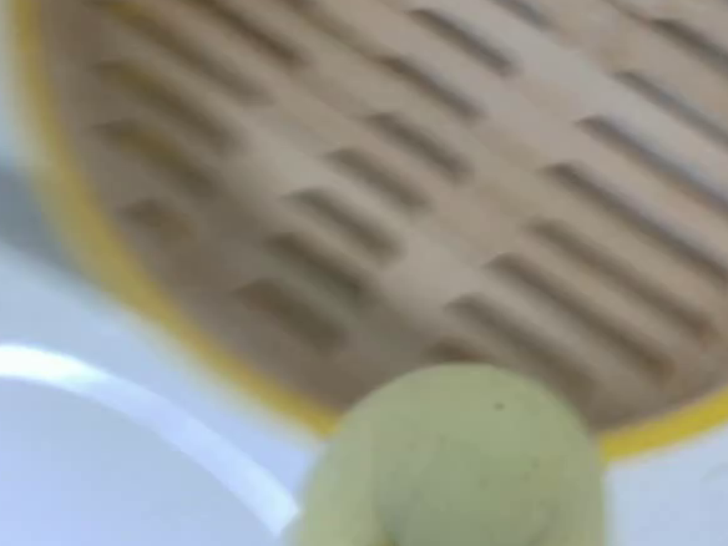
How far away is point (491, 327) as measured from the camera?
0.905ft

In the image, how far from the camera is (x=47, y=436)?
327 millimetres

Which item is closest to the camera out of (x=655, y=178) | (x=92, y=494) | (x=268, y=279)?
(x=655, y=178)

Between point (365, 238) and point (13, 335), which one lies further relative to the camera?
point (13, 335)

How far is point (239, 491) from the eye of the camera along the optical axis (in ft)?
1.025

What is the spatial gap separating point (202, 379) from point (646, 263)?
0.125 m

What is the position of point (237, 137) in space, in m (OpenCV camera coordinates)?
(-0.032, -0.034, 0.291)

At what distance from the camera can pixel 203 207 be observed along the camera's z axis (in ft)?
0.967

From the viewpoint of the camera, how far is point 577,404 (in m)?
0.271

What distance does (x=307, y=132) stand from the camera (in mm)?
287

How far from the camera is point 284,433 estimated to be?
31.4 centimetres

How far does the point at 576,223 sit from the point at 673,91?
0.038 meters

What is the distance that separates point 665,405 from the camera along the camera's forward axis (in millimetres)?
265

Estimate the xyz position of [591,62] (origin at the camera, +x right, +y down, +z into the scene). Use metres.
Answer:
(0.054, -0.050, 0.271)

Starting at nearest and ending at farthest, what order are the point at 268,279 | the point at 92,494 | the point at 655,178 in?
the point at 655,178
the point at 268,279
the point at 92,494

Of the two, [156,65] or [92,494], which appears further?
[92,494]

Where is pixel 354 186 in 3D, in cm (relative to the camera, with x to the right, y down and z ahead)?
(-0.2, -2.2, 28.4)

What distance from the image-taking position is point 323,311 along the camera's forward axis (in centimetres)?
28.8

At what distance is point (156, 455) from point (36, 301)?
0.194 ft

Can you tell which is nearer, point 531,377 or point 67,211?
point 531,377

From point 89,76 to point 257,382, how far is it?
3.58 inches

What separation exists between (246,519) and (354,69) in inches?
4.96
